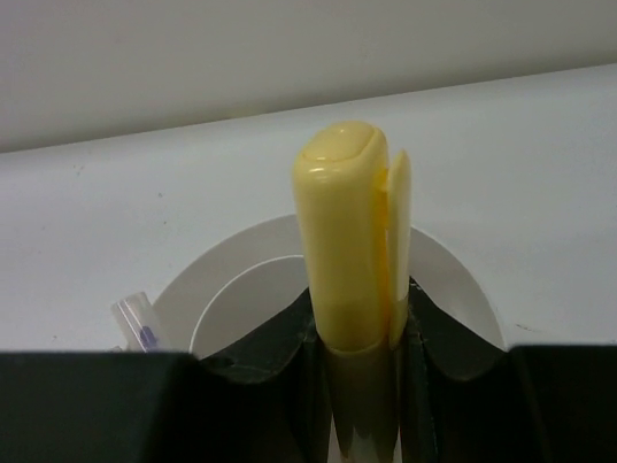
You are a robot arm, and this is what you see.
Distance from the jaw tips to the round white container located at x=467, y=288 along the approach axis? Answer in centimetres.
about 1.7cm
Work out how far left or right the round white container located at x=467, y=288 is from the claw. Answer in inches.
1.6in to the right
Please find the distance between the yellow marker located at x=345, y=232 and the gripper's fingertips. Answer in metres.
about 0.067m
